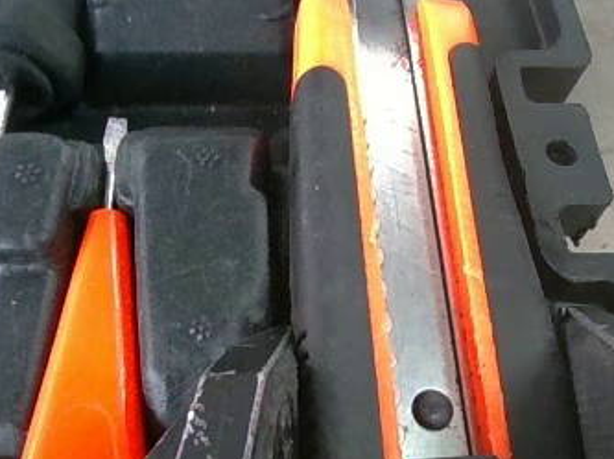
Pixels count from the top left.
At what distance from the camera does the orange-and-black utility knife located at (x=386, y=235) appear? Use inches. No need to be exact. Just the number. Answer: 4
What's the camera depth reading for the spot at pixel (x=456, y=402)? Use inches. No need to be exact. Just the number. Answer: 4
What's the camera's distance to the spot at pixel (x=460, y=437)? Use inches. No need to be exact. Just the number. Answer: 4
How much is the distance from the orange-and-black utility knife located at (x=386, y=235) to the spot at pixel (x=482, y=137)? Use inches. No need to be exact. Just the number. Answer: 1
